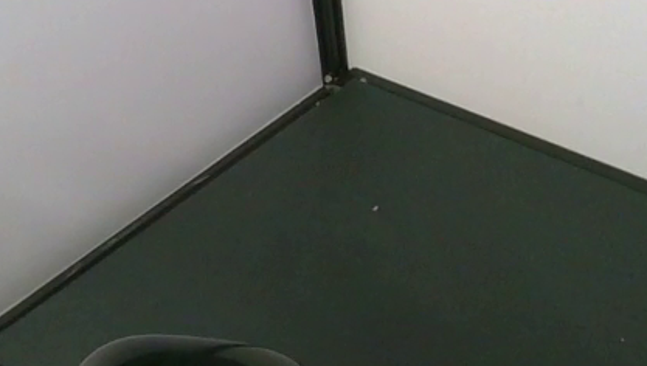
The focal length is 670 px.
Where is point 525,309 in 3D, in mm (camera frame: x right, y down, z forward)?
(179, 114, 624)

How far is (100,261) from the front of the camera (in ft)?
2.397

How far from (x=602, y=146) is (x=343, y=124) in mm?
296

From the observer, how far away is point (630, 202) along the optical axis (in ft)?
2.325

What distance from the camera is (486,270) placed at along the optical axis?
0.663 m

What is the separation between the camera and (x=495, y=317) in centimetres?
62.1

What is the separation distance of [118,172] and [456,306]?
41.9 cm

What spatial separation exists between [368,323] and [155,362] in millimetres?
511

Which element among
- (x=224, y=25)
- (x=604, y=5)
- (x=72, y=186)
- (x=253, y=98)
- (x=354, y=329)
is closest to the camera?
(x=354, y=329)

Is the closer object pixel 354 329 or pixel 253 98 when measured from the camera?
pixel 354 329

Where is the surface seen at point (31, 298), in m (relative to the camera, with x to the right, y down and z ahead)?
(-0.327, 0.130, 0.721)

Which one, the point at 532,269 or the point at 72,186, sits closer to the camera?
the point at 532,269

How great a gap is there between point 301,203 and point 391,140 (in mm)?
146

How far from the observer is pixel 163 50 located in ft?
2.519

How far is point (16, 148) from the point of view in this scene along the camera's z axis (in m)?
0.676

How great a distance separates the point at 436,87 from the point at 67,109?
0.459 metres

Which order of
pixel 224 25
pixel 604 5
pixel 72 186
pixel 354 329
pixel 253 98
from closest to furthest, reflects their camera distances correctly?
1. pixel 354 329
2. pixel 604 5
3. pixel 72 186
4. pixel 224 25
5. pixel 253 98

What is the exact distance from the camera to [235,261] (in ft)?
2.320

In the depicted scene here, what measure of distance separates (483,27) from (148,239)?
17.61 inches

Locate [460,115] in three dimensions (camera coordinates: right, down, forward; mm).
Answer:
(165, -83, 849)

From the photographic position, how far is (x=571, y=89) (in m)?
0.746

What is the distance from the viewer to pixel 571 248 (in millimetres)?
672

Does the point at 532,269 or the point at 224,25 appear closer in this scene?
the point at 532,269
